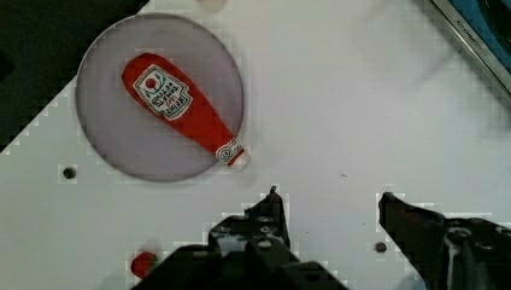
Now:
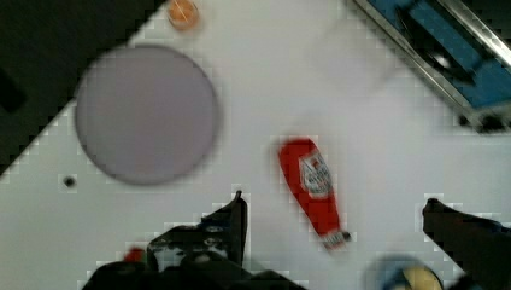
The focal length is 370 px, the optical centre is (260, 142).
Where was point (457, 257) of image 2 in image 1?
on the gripper
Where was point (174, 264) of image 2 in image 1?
on the gripper
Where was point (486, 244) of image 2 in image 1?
on the gripper
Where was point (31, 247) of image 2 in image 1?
out of view
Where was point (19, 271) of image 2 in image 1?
out of view
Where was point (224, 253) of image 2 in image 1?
on the gripper
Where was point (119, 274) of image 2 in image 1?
on the gripper
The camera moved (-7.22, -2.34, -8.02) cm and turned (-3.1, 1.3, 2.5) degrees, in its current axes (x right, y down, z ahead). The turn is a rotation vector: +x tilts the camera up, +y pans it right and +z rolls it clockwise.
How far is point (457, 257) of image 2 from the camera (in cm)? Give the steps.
In image 1: it moves with the camera, so can't triangulate
Estimated depth ≈ 14.3 cm
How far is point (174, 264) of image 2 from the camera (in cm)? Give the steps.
In image 1: it moves with the camera, so can't triangulate
Estimated depth ≈ 10.6 cm
